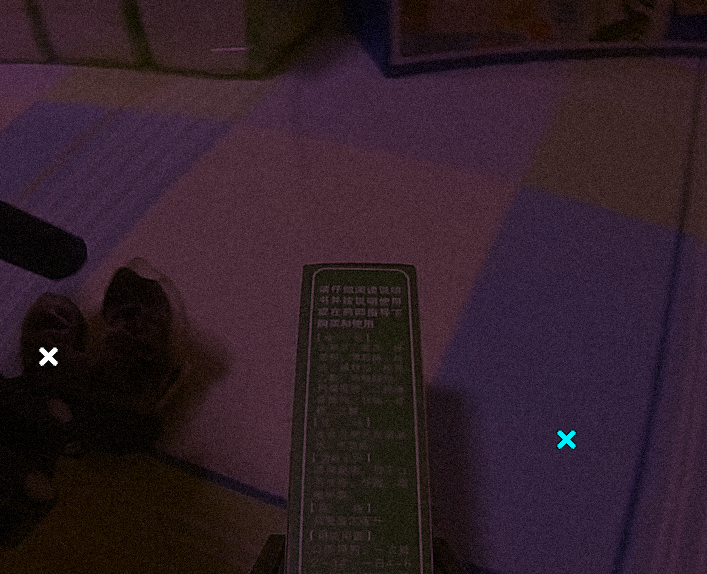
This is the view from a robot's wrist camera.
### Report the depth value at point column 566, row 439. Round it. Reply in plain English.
About 8in.

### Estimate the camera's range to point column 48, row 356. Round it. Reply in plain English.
It's 8in away.

